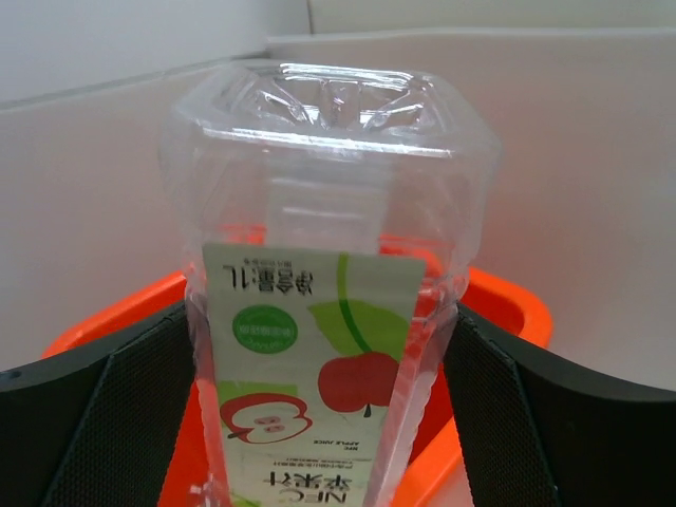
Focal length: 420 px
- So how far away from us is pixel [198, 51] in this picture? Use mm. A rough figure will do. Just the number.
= 518
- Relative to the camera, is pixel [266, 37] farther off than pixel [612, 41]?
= Yes
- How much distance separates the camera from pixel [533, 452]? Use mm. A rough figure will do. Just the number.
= 75
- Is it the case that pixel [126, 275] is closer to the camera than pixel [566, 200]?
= No
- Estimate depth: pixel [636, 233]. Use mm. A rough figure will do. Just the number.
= 374
